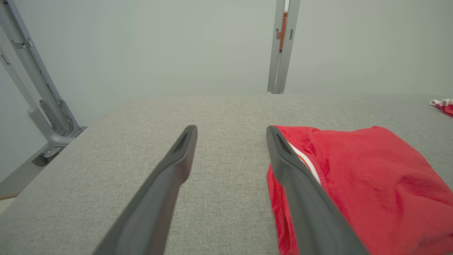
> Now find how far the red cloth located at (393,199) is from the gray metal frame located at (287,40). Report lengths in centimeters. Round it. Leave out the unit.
65
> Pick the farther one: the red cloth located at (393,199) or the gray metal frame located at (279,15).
gray metal frame
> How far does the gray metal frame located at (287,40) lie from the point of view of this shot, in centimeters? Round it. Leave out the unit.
67
